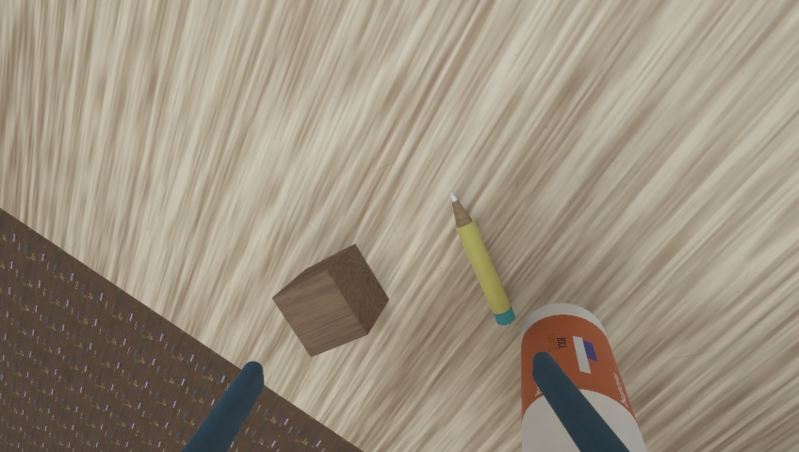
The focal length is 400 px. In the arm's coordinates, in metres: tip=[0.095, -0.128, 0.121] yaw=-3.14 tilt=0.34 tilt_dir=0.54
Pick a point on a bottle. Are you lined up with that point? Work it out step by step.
Bottle: at (584, 366)
Where the gripper would land: (457, 231)
Error right in the image ~ 0.074 m
Error up in the image ~ -0.049 m
Image right, in the arm's axes = (cos(yaw), sin(yaw)) = (cos(-3.14), sin(-3.14)) = (-1.000, -0.002)
Image up, in the arm's axes = (-sin(yaw), cos(yaw)) = (0.002, -1.000)
Move = error right * image right + error up * image up = 0.074 * (-1.000, -0.002) + (-0.049) * (0.002, -1.000) = (-0.074, 0.049) m
New position = tip + move = (0.095, -0.128) + (-0.074, 0.049) = (0.021, -0.079) m
Length of the move = sqrt((-0.074)**2 + 0.049**2) = 0.089 m
Lined up (within 0.02 m)? 0.089 >= 0.02, so no
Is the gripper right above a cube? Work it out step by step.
Cube: at (333, 301)
Where the gripper would land: (457, 231)
Error right in the image ~ -0.073 m
Error up in the image ~ -0.040 m
Image right, in the arm's axes = (cos(yaw), sin(yaw)) = (cos(-3.14), sin(-3.14)) = (-1.000, -0.002)
Image up, in the arm's axes = (-sin(yaw), cos(yaw)) = (0.002, -1.000)
Move = error right * image right + error up * image up = -0.073 * (-1.000, -0.002) + (-0.040) * (0.002, -1.000) = (0.073, 0.040) m
New position = tip + move = (0.095, -0.128) + (0.073, 0.040) = (0.168, -0.088) m
Length of the move = sqrt(0.073**2 + 0.040**2) = 0.083 m
Lined up (within 0.02 m)? 0.083 >= 0.02, so no
